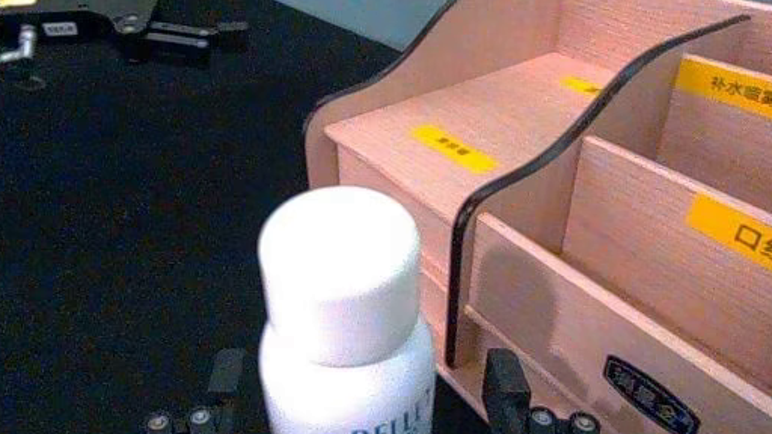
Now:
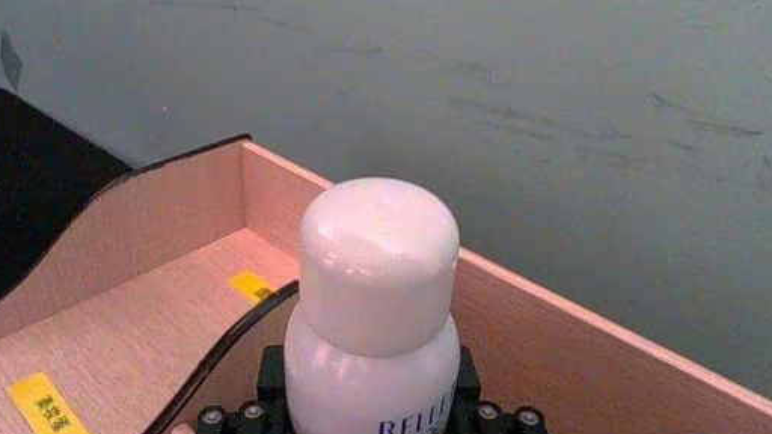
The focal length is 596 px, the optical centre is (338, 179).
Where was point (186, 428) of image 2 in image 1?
[595, 137]
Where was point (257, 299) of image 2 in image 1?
[588, 93]
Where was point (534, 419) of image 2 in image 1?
on the gripper
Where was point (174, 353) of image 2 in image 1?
[532, 121]
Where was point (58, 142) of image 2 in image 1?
[313, 27]
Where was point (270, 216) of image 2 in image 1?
[584, 34]
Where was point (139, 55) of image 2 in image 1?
out of view
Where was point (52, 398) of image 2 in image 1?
[447, 139]
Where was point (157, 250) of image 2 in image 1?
[491, 57]
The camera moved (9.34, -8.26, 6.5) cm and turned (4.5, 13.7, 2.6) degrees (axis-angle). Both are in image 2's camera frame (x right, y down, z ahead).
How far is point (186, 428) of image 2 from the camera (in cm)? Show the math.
In image 1: (595, 137)
Lens distortion: small
Without the rotation = (595, 137) rotated by (-4.5, -13.7, -2.6) degrees = (438, 178)
Shift in x = 438 - 186 = 252 px
Pixels from centre = 438 - 338 = 100 px
Depth = (focal length · move right - pixels from centre · move ahead) / shift = (596 · 9.34 - 100 · 6.5) / 252 = (5566.64 - 650) / 252 = 4916.64 / 252 = 19.5 cm
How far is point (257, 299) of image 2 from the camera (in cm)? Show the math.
In image 1: (588, 93)
Lens distortion: small
Without the rotation = (588, 93) rotated by (-4.5, -13.7, -2.6) degrees = (429, 137)
Shift in x = 429 - 257 = 172 px
Pixels from centre = 429 - 338 = 91 px
Depth = (focal length · move right - pixels from centre · move ahead) / shift = (596 · 9.34 - 91 · 6.5) / 172 = (5566.64 - 591.5) / 172 = 4975.14 / 172 = 28.9 cm
